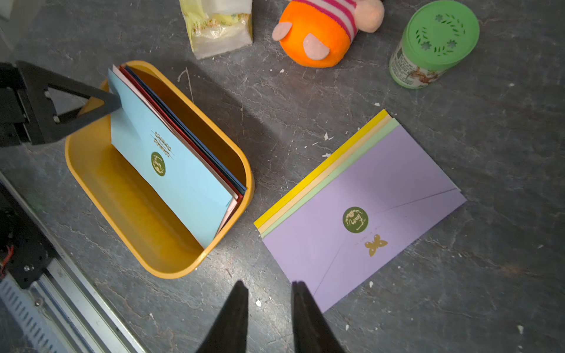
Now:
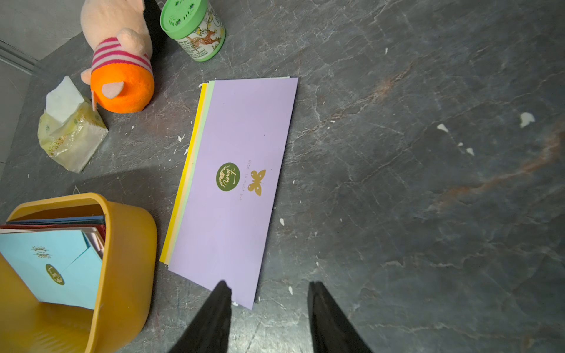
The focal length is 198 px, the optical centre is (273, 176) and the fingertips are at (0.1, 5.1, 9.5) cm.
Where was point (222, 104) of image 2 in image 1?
[389, 153]
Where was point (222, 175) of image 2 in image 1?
[351, 214]
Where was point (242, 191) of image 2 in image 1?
[359, 241]
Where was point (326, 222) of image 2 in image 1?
[401, 312]
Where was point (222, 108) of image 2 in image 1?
[386, 155]
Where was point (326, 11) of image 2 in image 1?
[532, 164]
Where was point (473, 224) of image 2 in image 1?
out of view
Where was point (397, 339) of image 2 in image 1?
out of view
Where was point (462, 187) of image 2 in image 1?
out of view
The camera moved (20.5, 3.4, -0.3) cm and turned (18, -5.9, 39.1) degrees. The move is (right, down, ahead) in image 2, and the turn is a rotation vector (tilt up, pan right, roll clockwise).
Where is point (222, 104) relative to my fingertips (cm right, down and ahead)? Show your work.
Match in image 1: (389, 153)
Lens distortion: small
With the camera's turn undone = (389, 153) rotated by (-18, 5.9, -39.1) degrees = (389, 135)
Parallax in x = 389 - 222 = 167 px
Pixels from centre = 389 - 273 = 116 px
Depth = (focal length * move right - pixels from centre * move ahead) / parallax = (198 * 20.5 - 116 * (-0.3)) / 167 = (4059 - (-34.8)) / 167 = 4093.8 / 167 = 24.5 cm
Right of the camera ≈ -6.3 cm
Down from the camera ≈ -8.3 cm
From the fingertips = (right, down, depth) - fingertips = (-6.3, -8.3, 24.5) - (0.1, 5.1, 9.5) = (-6.4, -13.4, 15.0) cm
Between the fingers? no
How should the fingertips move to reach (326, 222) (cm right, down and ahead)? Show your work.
Match in image 1: (401, 312)
Lens distortion: small
With the camera's turn undone = (401, 312) rotated by (-18, 5.9, -39.1) degrees = (572, 269)
Parallax in x = 572 - 326 = 246 px
Pixels from centre = 572 - 273 = 299 px
Depth = (focal length * move right - pixels from centre * move ahead) / parallax = (198 * 20.5 - 299 * (-0.3)) / 246 = (4059 - (-89.7)) / 246 = 4148.7 / 246 = 16.9 cm
Right of the camera ≈ 4.6 cm
Down from the camera ≈ 3.7 cm
From the fingertips = (right, down, depth) - fingertips = (4.6, 3.7, 16.9) - (0.1, 5.1, 9.5) = (4.5, -1.4, 7.4) cm
Between the fingers? no
